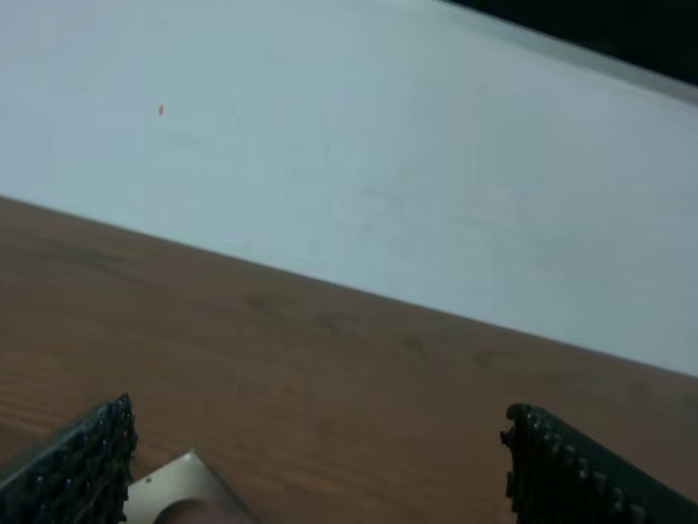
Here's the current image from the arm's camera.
The real-world distance between the point at (375, 108) and the point at (599, 393) is approximately forty-six centimetres.
The distance from the point at (684, 350) to the point at (31, 102) is ninety-eight centimetres.
Along the camera's viewing axis, the point at (31, 102) is fifty-four centimetres out.
The z-distance from the camera to the point at (375, 108) is fifty-seven centimetres.
In camera coordinates, the point at (229, 294) has a depth of fifty-five centimetres.
From the viewpoint of this photo, the point at (684, 350) is seventy-five centimetres away.
